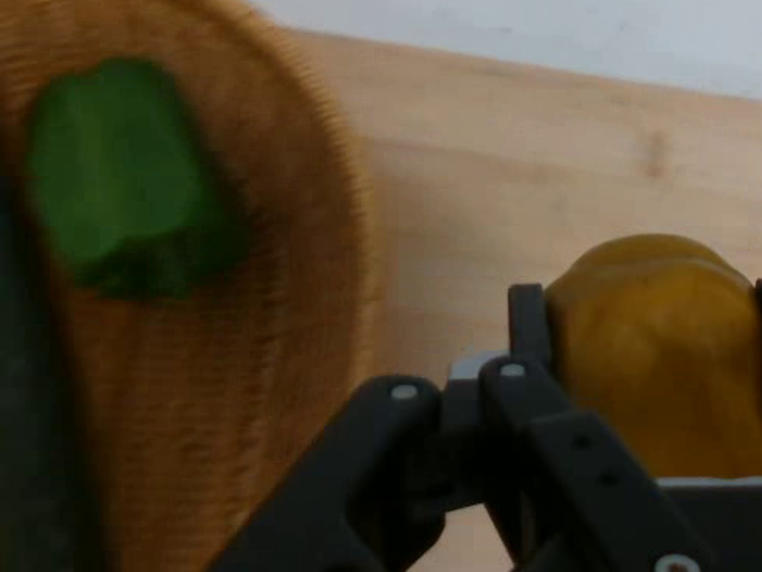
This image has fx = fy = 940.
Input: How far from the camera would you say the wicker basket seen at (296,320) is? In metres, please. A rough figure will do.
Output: 0.38 metres.
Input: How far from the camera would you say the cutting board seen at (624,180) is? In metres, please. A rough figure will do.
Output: 0.39 metres.
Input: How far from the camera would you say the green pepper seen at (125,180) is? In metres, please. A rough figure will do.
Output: 0.34 metres.
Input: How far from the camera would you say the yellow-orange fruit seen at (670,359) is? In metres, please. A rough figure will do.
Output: 0.17 metres.
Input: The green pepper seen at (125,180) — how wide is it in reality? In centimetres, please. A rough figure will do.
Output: 6 centimetres.
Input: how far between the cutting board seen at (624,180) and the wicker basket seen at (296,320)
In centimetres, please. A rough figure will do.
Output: 15 centimetres.
